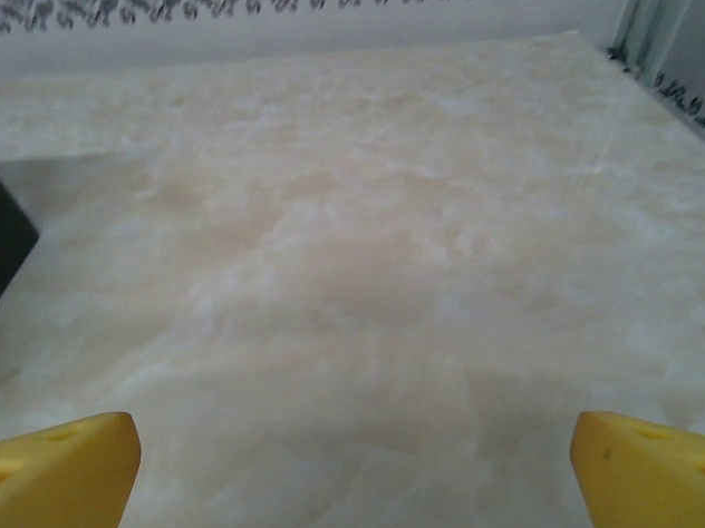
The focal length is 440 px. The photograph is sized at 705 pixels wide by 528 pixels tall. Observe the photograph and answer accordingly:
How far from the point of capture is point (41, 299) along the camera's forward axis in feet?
0.717

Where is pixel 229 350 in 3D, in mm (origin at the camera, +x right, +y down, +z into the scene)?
(-53, 37, 190)

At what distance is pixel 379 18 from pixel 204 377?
383 mm

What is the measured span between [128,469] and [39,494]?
0.026 meters

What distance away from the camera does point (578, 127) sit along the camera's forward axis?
0.302m

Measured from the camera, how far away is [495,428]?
15.8cm

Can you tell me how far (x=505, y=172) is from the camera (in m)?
0.270

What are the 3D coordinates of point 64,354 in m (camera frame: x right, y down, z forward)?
(-0.128, 0.040, 0.193)

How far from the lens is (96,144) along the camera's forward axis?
0.326 metres

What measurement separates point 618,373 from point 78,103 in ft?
1.453

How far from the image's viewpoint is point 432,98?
1.130 feet

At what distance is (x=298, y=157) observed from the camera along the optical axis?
296 mm

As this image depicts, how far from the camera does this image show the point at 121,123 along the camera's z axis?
0.349 m

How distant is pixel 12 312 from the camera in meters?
0.213

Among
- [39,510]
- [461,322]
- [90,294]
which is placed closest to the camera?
[39,510]

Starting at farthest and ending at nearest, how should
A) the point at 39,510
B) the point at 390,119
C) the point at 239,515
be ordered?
the point at 390,119, the point at 239,515, the point at 39,510

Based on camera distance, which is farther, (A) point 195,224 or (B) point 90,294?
(A) point 195,224

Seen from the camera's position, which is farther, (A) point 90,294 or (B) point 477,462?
(A) point 90,294

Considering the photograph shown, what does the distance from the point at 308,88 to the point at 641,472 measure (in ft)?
1.182

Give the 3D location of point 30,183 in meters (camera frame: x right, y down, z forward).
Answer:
(-0.218, -0.055, 0.295)

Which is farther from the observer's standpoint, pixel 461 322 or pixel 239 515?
pixel 461 322

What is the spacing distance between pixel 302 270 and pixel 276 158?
109 millimetres

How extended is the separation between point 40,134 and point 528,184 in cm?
36.4
